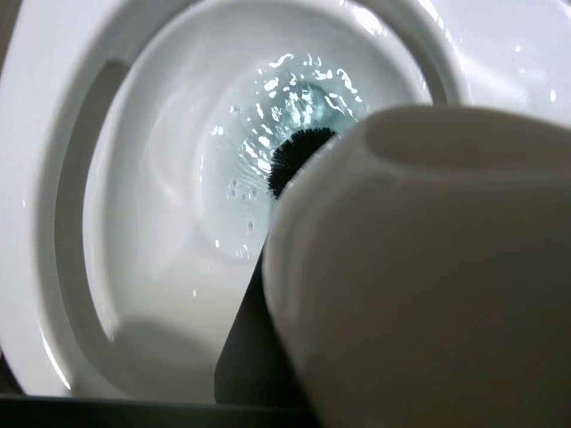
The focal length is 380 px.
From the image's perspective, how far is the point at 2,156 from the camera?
0.265 meters

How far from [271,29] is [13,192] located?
0.238m

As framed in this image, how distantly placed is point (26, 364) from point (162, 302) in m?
0.124

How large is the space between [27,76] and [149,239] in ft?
0.591

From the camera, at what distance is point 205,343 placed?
39.0 cm

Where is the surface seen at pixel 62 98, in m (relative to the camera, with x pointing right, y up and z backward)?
(-0.148, 0.077, -0.257)

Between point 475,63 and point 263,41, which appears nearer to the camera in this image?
point 475,63

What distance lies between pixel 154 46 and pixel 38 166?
0.407 feet

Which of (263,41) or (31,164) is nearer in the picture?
(31,164)

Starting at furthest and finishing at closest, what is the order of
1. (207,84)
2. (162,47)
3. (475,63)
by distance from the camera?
(207,84), (162,47), (475,63)

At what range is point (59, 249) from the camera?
0.310 metres

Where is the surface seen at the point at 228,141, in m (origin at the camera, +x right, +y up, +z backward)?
(-0.061, 0.078, -0.409)

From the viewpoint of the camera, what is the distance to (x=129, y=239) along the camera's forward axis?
0.373 m

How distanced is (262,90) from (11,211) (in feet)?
0.802

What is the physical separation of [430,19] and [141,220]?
30.3 cm

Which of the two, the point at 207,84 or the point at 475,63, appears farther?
the point at 207,84

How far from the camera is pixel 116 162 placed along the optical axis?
1.120ft

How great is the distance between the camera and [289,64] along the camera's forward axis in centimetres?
38.1

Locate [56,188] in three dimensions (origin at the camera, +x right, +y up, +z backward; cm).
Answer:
(-17.3, 1.9, -29.1)

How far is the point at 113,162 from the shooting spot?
337 millimetres

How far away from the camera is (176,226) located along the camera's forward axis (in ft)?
1.325

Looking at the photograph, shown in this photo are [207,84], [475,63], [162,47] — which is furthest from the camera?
[207,84]

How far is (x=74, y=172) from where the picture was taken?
305 mm
